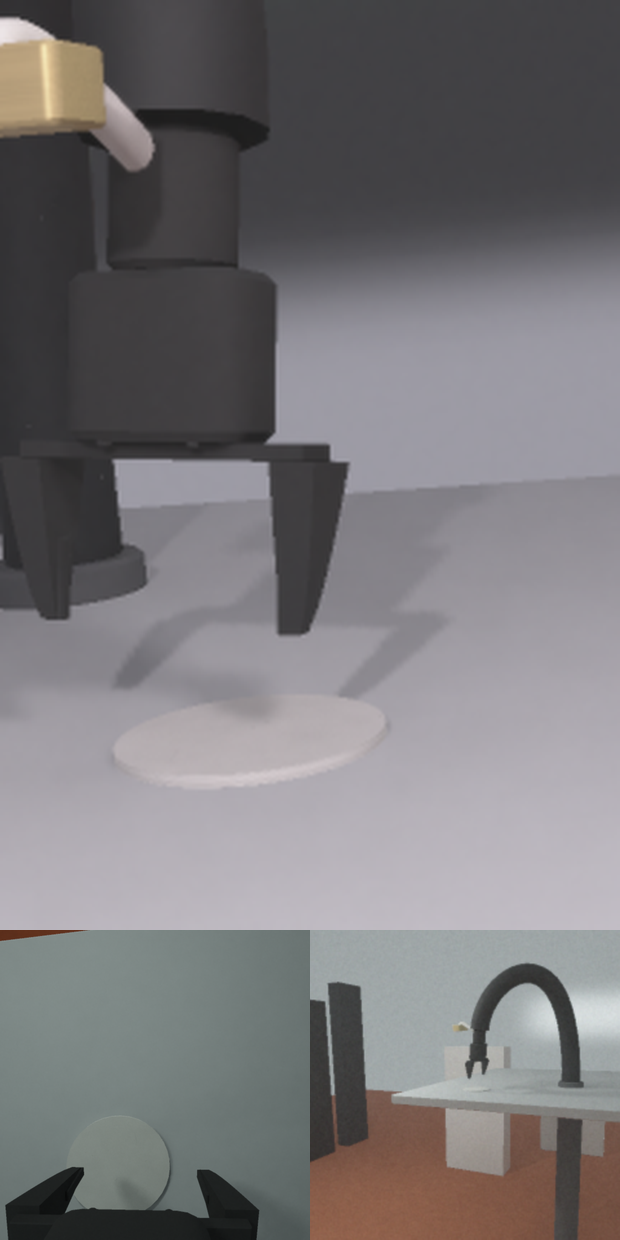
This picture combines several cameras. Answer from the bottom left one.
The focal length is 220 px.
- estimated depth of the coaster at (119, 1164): 200 millimeters
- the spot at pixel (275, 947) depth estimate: 210 millimeters
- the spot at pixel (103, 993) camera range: 201 millimeters
